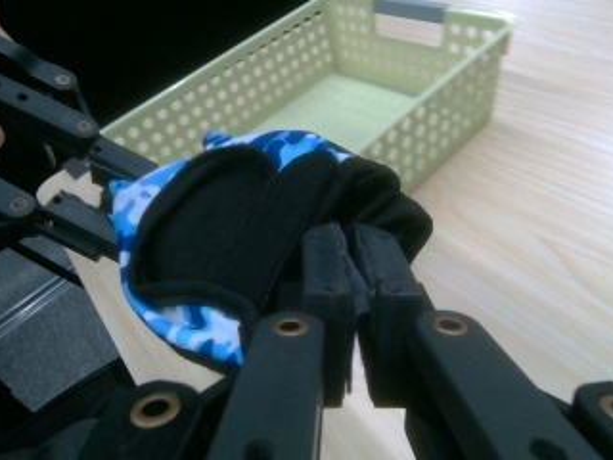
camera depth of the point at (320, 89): 45.9 cm.
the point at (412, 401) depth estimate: 7.3 cm.
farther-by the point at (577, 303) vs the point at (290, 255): 14.5 cm.
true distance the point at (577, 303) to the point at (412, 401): 21.8 cm.
